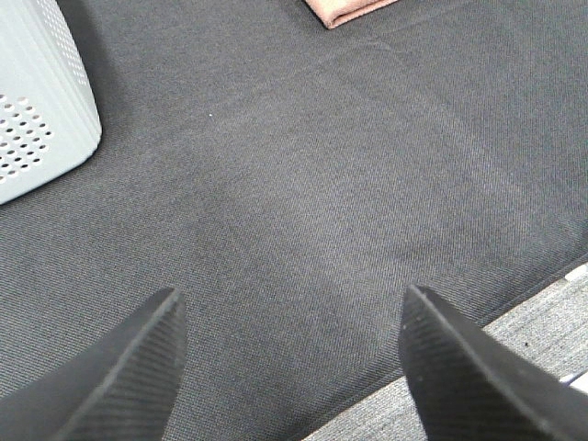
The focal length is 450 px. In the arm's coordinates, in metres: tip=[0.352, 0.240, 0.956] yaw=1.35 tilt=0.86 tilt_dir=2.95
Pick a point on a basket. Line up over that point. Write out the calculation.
Basket: at (41, 102)
Spot straight below the gripper: (293, 399)
Error right in the picture ≈ -0.187 m
Error up in the picture ≈ 0.196 m
Picture right, in the arm's axes = (cos(yaw), sin(yaw)) = (cos(1.35), sin(1.35)) = (0.219, 0.976)
Picture up, in the arm's axes = (-sin(yaw), cos(yaw)) = (-0.976, 0.219)
Move = error right * picture right + error up * picture up = -0.187 * (0.219, 0.976) + 0.196 * (-0.976, 0.219) = (-0.232, -0.140) m
Target = tip + move = (0.352, 0.240) + (-0.232, -0.140) = (0.120, 0.100) m
Length of the move = sqrt((-0.232)^2 + (-0.140)^2) = 0.271 m
Lined up before moving (within 0.02 m)? 0.271 >= 0.02, so no
